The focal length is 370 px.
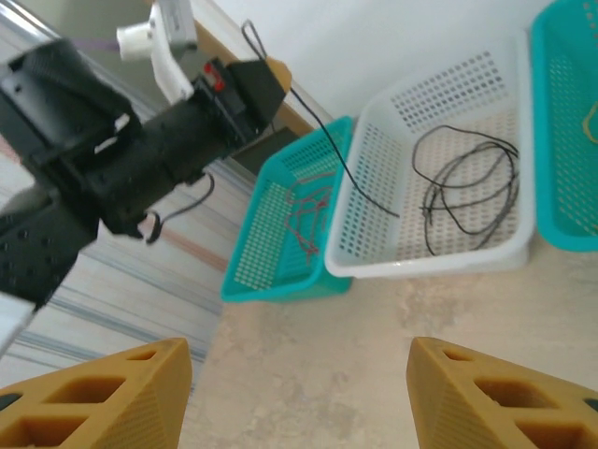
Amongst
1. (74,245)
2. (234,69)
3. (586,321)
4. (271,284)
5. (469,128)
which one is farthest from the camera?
(271,284)

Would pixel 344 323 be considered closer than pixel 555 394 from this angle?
No

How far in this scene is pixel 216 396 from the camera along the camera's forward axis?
71.8cm

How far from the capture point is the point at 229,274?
27.77 inches

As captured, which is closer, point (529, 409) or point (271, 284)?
point (529, 409)

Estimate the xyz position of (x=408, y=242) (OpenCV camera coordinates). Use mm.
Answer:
(170, 31, 557)

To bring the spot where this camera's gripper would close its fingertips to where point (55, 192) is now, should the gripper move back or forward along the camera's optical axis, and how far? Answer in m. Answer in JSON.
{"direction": "forward", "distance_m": 0.149}

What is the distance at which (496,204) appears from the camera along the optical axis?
0.481m

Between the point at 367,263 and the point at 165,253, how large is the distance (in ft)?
1.729

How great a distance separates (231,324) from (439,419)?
0.777 m

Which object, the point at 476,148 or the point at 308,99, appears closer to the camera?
the point at 476,148

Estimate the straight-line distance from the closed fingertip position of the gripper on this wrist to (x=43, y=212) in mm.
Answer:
223

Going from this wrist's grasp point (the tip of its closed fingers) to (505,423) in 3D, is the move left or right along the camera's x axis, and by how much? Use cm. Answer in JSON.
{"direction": "right", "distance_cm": 3.2}

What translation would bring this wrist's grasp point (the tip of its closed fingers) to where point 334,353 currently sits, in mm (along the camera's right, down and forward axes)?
(58, 166, 467)

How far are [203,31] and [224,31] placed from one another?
4.7 cm

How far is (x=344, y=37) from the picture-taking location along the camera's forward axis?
678 millimetres

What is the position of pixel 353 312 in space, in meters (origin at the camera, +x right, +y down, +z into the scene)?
(0.089, 0.141, 0.574)

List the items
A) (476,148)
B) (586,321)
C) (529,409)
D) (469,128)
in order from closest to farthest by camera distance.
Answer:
(529,409) → (586,321) → (476,148) → (469,128)

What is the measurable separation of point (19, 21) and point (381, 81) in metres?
0.732

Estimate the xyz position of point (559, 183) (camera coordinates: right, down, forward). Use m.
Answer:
(0.257, -0.038, 0.357)

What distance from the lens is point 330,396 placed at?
52.7 cm

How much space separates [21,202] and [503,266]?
1.498 ft

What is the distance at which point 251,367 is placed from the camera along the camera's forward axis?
686 mm

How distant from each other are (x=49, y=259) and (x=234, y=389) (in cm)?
53.3

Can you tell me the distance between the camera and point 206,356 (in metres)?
0.888

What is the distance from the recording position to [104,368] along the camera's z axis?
7.5cm

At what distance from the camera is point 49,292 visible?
260mm
